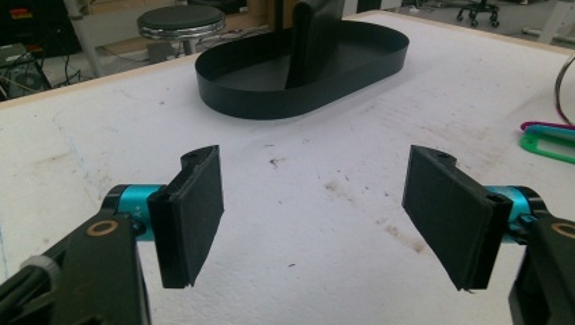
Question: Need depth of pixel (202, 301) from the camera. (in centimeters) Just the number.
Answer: 14.9

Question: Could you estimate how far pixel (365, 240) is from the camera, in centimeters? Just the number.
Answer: 17.8

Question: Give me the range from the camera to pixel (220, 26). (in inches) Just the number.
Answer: 42.8

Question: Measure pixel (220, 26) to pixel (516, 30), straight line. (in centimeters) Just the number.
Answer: 292.7

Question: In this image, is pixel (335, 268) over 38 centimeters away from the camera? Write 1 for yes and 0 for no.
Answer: 0

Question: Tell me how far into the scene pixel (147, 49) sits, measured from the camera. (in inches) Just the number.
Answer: 84.7

